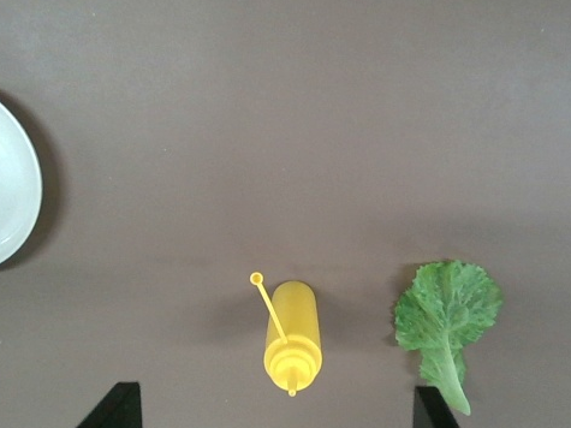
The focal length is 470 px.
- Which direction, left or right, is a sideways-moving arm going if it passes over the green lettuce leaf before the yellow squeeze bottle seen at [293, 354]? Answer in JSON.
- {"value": "left"}
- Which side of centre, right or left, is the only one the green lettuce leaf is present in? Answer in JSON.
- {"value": "right"}
